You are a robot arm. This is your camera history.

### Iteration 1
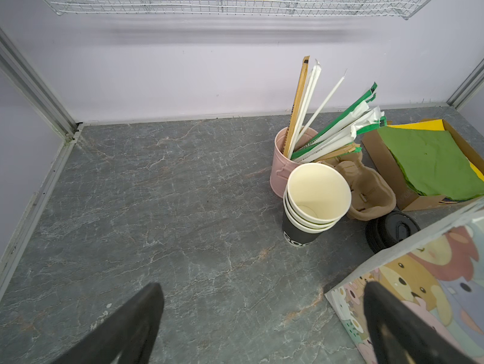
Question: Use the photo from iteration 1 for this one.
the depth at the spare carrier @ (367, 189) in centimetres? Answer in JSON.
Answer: {"answer_cm": 41.0}

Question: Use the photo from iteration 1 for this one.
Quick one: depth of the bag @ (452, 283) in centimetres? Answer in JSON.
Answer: {"answer_cm": 12.9}


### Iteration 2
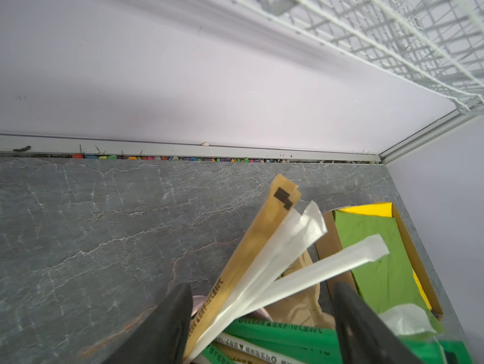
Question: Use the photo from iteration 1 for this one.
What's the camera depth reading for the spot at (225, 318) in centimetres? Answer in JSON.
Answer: {"answer_cm": 32.3}

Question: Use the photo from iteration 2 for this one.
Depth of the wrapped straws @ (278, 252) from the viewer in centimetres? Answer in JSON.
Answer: {"answer_cm": 11.3}


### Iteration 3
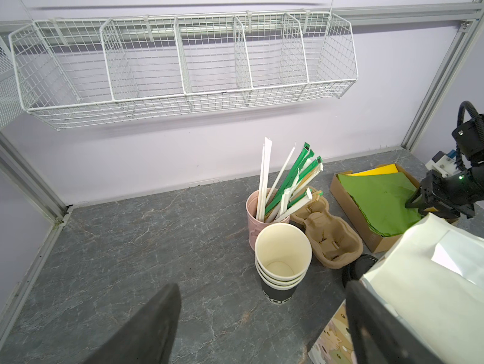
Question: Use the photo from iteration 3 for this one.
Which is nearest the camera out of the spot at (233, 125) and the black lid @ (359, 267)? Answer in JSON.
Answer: {"answer": "black lid @ (359, 267)"}

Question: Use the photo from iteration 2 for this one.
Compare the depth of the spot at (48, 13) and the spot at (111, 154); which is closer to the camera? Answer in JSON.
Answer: {"answer": "spot at (48, 13)"}

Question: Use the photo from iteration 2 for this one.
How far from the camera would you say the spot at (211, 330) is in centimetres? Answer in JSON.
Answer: {"answer_cm": 15.2}

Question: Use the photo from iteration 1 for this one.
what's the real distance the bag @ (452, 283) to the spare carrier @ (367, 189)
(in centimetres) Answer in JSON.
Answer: {"answer_cm": 30.9}

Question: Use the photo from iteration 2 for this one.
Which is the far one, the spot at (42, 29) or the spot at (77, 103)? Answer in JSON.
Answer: {"answer": "spot at (77, 103)"}

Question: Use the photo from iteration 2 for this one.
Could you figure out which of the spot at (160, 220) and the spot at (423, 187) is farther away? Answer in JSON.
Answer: {"answer": "spot at (423, 187)"}

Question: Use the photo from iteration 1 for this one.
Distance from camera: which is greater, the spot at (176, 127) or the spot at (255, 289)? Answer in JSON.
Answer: {"answer": "spot at (176, 127)"}

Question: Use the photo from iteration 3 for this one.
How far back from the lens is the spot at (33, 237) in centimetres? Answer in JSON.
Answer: {"answer_cm": 55.9}

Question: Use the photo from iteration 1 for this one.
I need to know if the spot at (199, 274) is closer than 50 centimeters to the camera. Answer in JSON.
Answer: {"answer": true}

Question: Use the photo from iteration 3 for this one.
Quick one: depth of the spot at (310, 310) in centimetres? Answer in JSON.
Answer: {"answer_cm": 37.8}

